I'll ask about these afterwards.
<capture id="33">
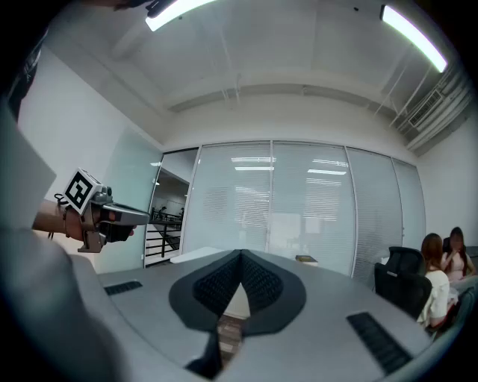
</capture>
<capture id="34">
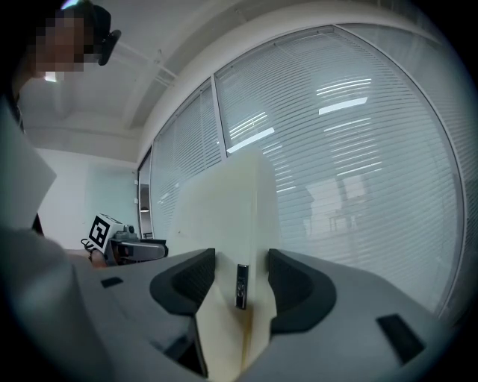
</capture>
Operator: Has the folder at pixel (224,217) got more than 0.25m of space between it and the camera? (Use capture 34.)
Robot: no
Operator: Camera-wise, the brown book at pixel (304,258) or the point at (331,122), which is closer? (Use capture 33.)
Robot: the brown book at pixel (304,258)
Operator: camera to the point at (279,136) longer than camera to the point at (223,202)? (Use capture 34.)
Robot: yes
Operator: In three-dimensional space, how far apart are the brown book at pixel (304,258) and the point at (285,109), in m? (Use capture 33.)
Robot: roughly 2.16m
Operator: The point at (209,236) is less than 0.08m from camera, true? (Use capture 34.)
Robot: no
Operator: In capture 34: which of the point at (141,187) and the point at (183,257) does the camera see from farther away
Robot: the point at (141,187)
